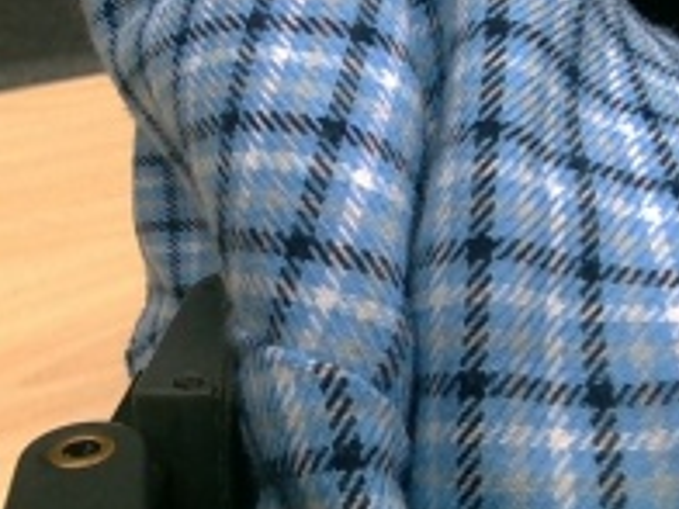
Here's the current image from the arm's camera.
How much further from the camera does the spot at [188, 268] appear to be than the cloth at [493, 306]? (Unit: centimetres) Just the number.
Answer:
3.3
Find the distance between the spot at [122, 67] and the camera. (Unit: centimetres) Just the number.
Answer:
8.8
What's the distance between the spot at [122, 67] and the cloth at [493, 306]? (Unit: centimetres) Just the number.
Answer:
5.2
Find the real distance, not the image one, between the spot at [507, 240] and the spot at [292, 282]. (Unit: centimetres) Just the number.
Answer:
2.0
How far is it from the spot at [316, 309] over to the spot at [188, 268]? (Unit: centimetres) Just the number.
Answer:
3.7
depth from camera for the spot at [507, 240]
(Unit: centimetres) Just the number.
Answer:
6.8
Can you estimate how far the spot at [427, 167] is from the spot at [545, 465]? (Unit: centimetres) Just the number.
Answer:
3.0
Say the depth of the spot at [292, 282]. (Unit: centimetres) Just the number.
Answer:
6.9
